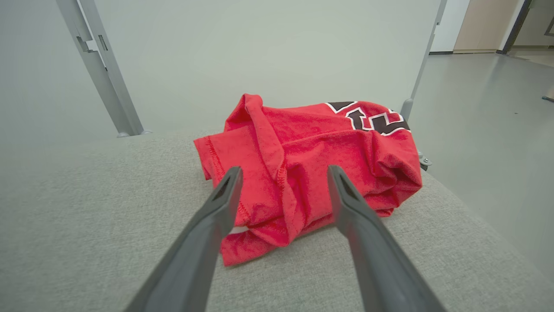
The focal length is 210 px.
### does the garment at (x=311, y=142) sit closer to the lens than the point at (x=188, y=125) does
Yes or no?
Yes.

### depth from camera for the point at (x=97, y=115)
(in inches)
23.5

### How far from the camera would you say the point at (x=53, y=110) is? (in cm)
56.0

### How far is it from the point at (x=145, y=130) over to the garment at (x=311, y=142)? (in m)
0.627

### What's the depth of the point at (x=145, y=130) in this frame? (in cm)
64.4

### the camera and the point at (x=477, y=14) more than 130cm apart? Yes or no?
Yes.

